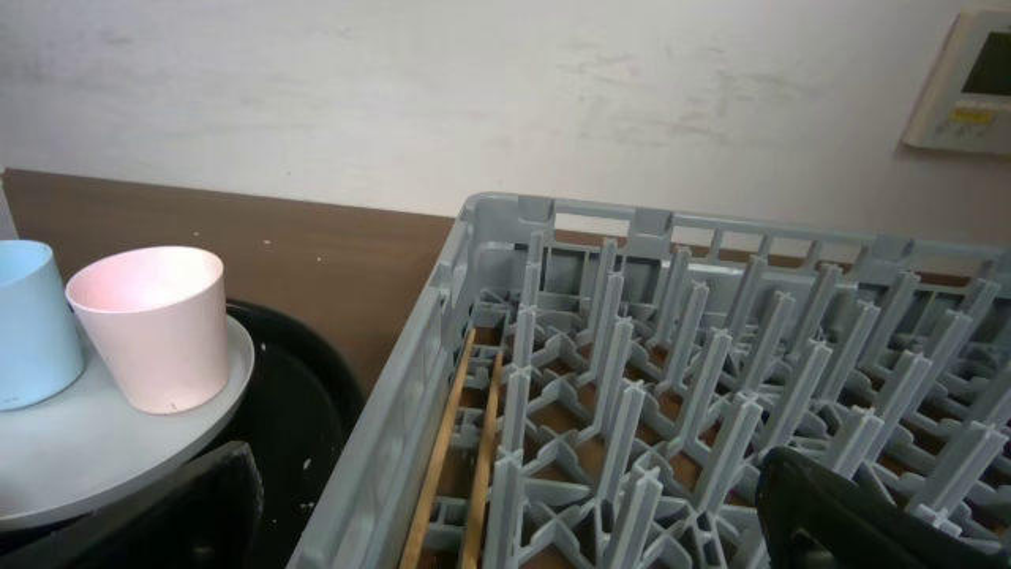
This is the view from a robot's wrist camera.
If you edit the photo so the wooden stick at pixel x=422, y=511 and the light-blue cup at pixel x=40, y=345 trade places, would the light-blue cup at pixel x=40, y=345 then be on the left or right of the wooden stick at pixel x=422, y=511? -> right
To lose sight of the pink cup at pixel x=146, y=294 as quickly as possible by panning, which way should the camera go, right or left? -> right
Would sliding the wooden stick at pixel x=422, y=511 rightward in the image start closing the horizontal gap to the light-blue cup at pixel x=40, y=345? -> no
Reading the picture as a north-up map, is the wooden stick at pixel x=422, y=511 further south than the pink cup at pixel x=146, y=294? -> yes
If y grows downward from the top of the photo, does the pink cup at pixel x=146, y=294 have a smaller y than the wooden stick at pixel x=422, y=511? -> yes
